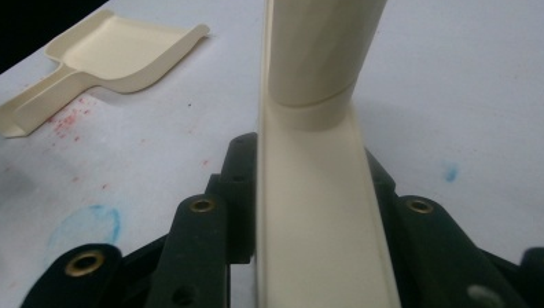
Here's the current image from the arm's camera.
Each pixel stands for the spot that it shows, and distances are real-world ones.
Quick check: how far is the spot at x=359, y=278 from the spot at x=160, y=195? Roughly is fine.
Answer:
15 centimetres
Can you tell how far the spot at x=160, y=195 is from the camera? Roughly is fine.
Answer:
18 centimetres
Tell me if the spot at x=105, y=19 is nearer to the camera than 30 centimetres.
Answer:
no
